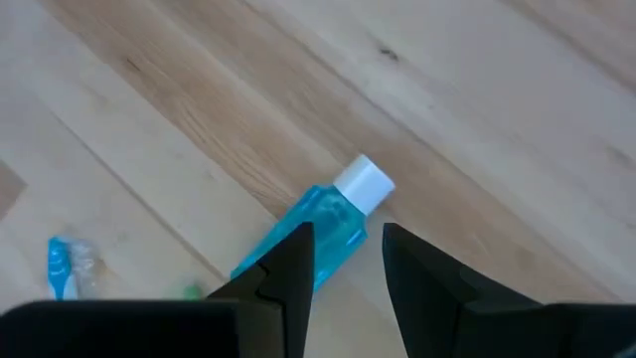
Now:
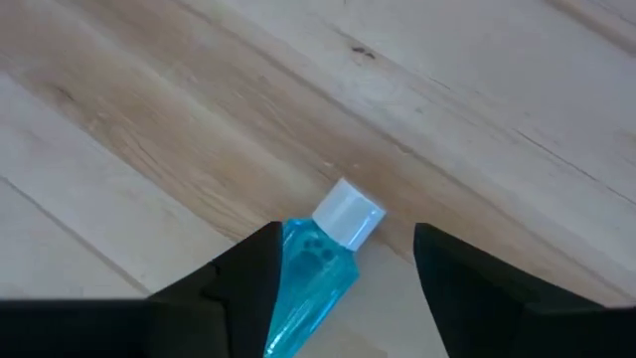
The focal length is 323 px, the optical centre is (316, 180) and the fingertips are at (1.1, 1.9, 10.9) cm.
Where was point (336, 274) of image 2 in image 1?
[349, 233]
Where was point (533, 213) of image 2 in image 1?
[521, 203]
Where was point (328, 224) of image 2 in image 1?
[347, 190]
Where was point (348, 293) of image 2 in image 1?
[358, 251]
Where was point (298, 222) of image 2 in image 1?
[321, 187]
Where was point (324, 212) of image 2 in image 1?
[343, 179]
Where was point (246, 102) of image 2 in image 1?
[287, 87]
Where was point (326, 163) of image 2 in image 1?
[348, 142]
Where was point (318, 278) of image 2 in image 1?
[335, 234]
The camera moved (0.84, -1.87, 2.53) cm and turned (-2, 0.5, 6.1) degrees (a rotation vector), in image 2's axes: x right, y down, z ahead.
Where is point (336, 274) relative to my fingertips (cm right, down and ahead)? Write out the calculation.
Same point in image 1: (349, 233)
Lens distortion: small
Corrected for the turn = (349, 233) rotated by (2, -0.5, -6.1) degrees = (351, 218)
Shift in y = 218 - 274 = -56 px
Pixels from centre = 218 - 180 = 38 px
Depth = (focal length * move down - pixels from centre * move ahead) / shift = (323 * (-1.87) - 38 * 2.53) / (-56) = (-604.01 - 96.14) / (-56) = -700.15 / (-56) = 12.5 cm
Right of the camera = (x - centre x) * depth / focal length = (336 - 316) * 12.5 / 323 = 0.8 cm
Down from the camera = (y - centre y) * depth / focal length = (274 - 180) * 12.5 / 323 = 3.6 cm
Offset = (right, down, depth) - fingertips = (0.8, 3.6, 12.5) - (1.1, 1.9, 10.9) = (-0.3, 1.7, 1.6) cm
Between the fingers? no
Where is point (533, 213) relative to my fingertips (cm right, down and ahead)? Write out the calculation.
Same point in image 1: (521, 203)
Lens distortion: small
Corrected for the turn = (521, 203) rotated by (2, -0.5, -6.1) degrees = (518, 170)
Shift in y = 170 - 213 = -43 px
Pixels from centre = 170 - 180 = -10 px
Depth = (focal length * move down - pixels from centre * move ahead) / shift = (323 * (-1.87) - (-10) * 2.53) / (-43) = (-604.01 - (-25.3)) / (-43) = -578.71 / (-43) = 13.5 cm
Right of the camera = (x - centre x) * depth / focal length = (533 - 316) * 13.5 / 323 = 9.1 cm
Down from the camera = (y - centre y) * depth / focal length = (213 - 180) * 13.5 / 323 = 1.4 cm
Offset = (right, down, depth) - fingertips = (9.1, 1.4, 13.5) - (1.1, 1.9, 10.9) = (8.0, -0.5, 2.6) cm
Between the fingers? no
